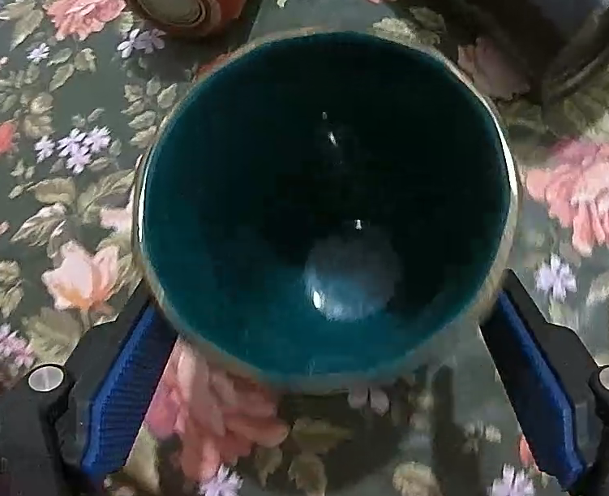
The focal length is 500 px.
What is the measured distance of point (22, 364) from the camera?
0.188 metres

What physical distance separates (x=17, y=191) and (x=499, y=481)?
0.236 meters

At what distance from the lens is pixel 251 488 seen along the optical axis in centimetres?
16.1

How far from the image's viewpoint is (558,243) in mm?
164

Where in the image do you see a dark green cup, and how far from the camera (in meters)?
(325,209), 0.146 meters

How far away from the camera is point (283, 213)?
14.1 centimetres

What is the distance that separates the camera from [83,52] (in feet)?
0.764

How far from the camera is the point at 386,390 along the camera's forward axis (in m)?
0.163

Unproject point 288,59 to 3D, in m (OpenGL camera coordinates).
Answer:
(-0.004, 0.041, -0.106)

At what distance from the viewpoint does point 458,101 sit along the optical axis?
0.309ft

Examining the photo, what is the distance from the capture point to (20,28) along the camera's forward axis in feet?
0.825

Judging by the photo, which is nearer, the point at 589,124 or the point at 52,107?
the point at 589,124

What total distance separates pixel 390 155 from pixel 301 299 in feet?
0.165

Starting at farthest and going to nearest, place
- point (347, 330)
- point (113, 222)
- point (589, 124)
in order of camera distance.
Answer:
point (113, 222) > point (589, 124) > point (347, 330)

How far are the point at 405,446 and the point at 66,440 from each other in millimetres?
116

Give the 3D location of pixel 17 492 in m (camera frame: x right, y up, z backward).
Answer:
(-0.039, -0.036, -0.056)

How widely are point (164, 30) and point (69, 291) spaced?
0.405 ft

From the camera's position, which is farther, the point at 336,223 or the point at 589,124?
the point at 589,124
